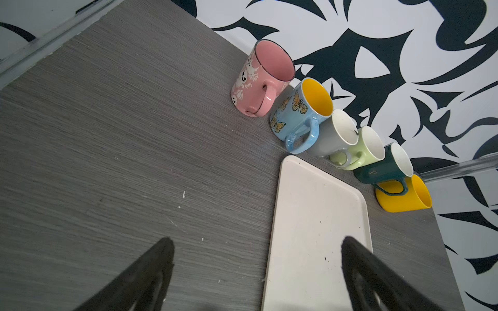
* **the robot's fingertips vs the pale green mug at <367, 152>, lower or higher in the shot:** lower
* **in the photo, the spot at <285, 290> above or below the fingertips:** below
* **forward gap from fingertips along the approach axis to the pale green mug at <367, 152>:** 277 mm
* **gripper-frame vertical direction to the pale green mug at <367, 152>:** down
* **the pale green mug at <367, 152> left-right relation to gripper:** right
